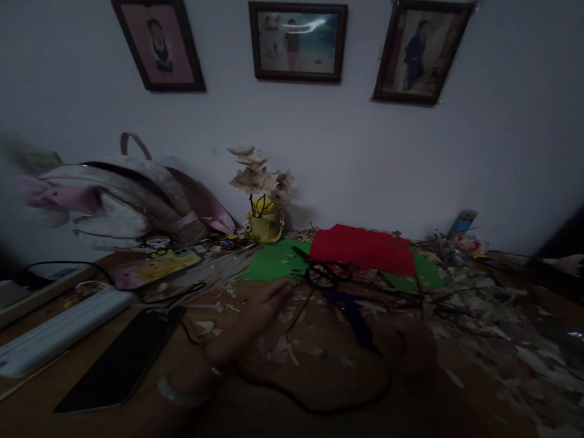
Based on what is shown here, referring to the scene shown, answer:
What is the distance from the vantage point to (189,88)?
525 millimetres

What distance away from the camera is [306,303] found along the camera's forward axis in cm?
39.9

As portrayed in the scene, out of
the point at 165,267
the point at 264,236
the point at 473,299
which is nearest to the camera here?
the point at 473,299

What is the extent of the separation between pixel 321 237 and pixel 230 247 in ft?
0.882

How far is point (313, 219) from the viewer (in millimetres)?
675

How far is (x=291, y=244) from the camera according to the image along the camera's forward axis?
618 millimetres

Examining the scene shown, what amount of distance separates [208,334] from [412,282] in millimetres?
437

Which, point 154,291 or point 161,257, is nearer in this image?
point 154,291

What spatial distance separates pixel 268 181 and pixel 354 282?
1.199ft

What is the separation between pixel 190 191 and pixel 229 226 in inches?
7.40

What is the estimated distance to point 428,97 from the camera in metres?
0.397

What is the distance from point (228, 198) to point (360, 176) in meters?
0.452

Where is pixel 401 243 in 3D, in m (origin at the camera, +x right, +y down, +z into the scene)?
(0.343, 0.101, 0.543)

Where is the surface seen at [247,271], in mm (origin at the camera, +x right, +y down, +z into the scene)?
(-106, 176, 511)

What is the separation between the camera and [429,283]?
415mm

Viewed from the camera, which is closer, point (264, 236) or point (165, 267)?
point (165, 267)

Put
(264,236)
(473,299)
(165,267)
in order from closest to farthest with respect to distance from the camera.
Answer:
1. (473,299)
2. (165,267)
3. (264,236)

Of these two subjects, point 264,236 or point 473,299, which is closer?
point 473,299

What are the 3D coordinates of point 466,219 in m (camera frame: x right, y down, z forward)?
(0.547, 0.002, 0.511)

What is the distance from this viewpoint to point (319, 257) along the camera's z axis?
1.749 feet

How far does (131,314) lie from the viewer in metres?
0.405

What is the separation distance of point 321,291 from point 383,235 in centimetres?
30.1

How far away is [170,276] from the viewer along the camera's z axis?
0.494 metres
